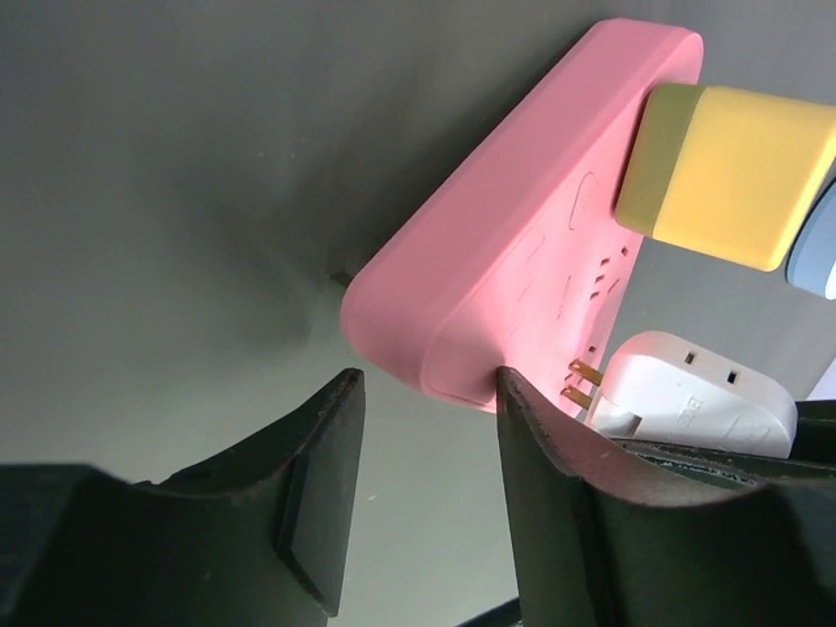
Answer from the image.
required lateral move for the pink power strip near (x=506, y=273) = right
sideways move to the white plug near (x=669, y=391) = right: 8 cm
